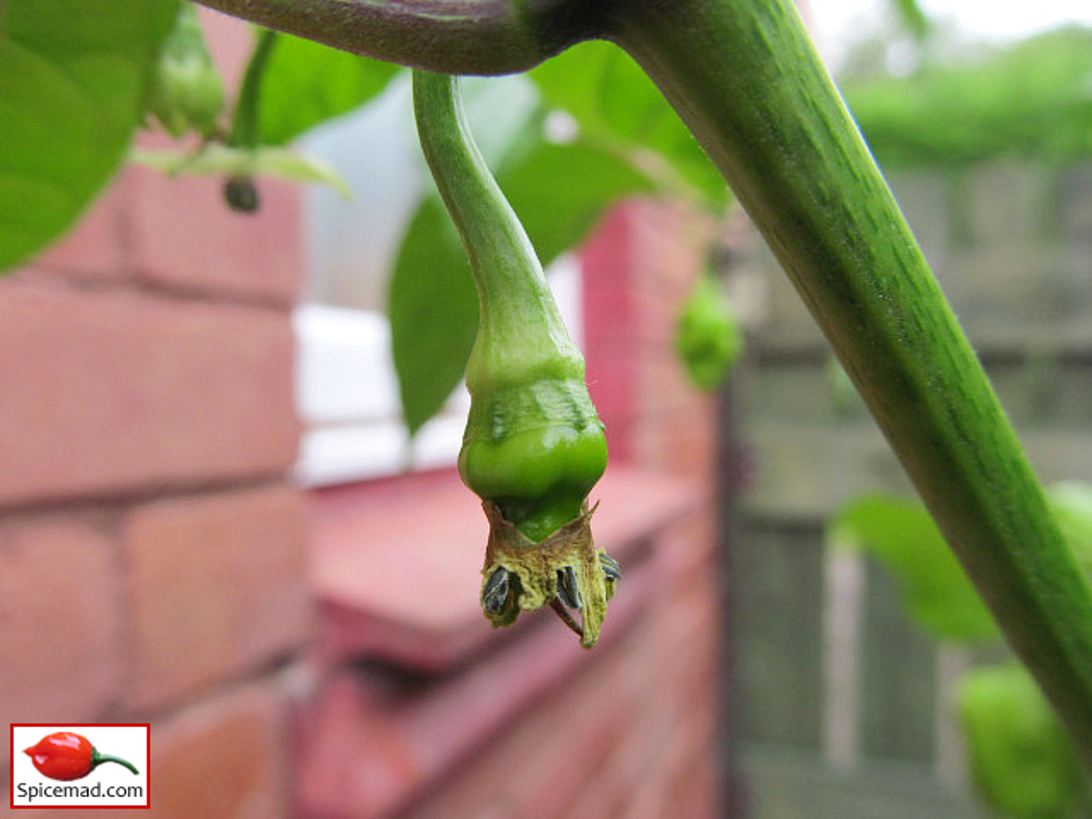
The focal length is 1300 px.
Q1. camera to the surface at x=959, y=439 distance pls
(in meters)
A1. About 0.174 meters.

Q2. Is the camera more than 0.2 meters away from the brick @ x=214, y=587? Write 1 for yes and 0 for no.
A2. 1

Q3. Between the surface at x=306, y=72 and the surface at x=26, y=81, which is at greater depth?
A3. the surface at x=306, y=72

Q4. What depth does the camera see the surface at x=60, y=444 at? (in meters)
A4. It's 0.406 meters away.

